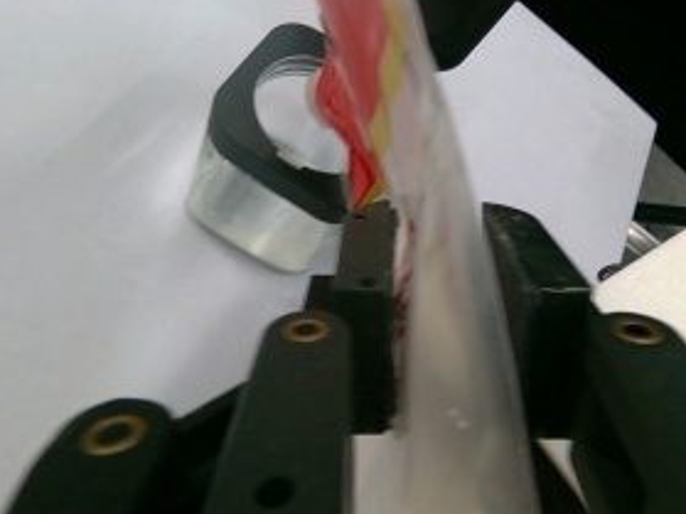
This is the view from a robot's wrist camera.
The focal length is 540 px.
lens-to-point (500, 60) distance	39.8 cm.
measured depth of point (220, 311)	25.6 cm.
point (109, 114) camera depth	27.0 cm.
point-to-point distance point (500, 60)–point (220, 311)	28.8 cm.
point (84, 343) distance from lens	23.1 cm.
